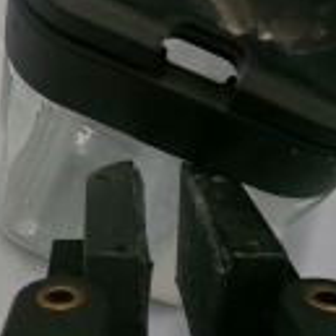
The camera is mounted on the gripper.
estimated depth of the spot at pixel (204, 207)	89 mm
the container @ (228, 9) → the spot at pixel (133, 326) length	54 mm
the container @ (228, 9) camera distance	97 mm
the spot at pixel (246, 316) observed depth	78 mm
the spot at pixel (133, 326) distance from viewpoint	77 mm
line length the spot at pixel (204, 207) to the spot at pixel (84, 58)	29 mm
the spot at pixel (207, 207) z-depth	88 mm
